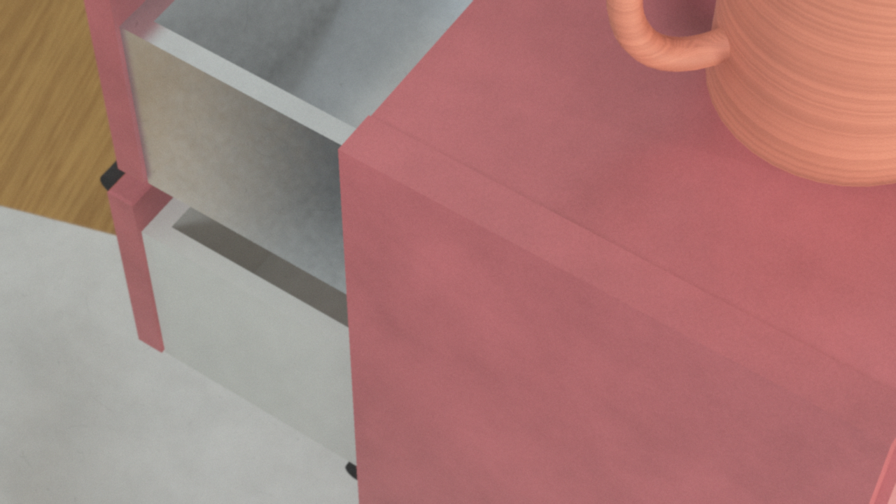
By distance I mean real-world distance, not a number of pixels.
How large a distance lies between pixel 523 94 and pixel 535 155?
0.076 feet

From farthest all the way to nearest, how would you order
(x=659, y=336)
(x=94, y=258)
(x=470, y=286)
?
(x=94, y=258) > (x=470, y=286) > (x=659, y=336)

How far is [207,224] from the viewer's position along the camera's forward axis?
2.579 feet

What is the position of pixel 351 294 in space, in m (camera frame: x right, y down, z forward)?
(-0.031, 0.013, 0.641)

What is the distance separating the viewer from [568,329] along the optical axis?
57.9cm

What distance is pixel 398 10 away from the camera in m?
0.772

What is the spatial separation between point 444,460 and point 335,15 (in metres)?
0.186

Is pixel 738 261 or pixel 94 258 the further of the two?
pixel 94 258

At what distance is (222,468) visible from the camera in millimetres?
1226

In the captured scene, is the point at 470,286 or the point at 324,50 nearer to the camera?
the point at 470,286

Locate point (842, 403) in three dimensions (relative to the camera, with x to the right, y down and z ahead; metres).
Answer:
(0.105, 0.040, 0.533)

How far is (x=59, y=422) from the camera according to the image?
1.244 metres

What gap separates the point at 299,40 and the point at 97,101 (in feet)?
5.150

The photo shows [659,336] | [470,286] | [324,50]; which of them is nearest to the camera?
[659,336]

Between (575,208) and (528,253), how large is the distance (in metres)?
0.021

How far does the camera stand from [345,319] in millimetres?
834

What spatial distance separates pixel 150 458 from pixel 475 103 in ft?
2.249

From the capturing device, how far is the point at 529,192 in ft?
1.884

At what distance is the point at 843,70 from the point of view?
53.8 cm

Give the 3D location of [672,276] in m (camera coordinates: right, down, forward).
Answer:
(0.062, 0.007, 0.557)

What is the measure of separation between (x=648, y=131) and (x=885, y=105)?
7.3 cm

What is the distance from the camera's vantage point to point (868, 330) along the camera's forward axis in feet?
1.797

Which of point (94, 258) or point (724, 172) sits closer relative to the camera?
point (724, 172)
